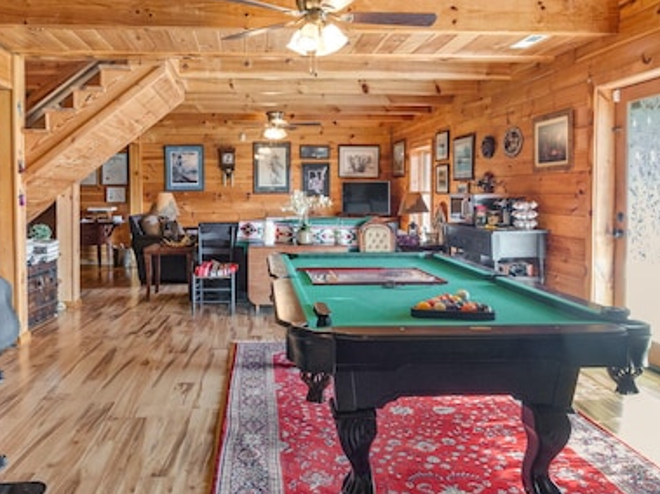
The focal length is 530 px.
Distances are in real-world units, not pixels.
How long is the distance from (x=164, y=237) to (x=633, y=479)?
5492 mm

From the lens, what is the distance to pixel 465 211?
18.4 ft

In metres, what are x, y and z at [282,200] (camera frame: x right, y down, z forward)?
(-0.89, -0.87, 9.76)

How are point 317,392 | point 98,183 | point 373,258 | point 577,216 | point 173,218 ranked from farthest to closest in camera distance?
1. point 98,183
2. point 173,218
3. point 577,216
4. point 373,258
5. point 317,392

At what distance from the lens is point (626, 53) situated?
402 centimetres

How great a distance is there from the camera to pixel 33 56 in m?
4.31

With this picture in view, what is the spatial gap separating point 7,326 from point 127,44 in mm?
2465

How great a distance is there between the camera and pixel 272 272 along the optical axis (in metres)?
3.02

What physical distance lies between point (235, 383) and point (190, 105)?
209 inches

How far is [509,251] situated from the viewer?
502 centimetres

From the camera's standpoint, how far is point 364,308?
2365mm

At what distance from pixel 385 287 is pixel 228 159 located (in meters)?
7.14

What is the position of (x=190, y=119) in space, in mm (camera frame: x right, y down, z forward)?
(-2410, -2212, 8860)

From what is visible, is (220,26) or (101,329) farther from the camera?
(101,329)

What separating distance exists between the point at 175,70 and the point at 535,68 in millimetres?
3567

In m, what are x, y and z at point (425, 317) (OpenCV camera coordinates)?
(0.37, 0.27, 2.17)

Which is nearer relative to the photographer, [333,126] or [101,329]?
[101,329]

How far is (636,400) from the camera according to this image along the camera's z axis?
3.55m

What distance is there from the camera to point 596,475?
2.60 meters

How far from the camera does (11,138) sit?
413 cm

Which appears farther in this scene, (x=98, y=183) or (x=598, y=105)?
(x=98, y=183)

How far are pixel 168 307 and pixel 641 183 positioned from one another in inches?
182

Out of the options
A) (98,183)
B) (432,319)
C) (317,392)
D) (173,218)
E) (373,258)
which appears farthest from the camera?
(98,183)
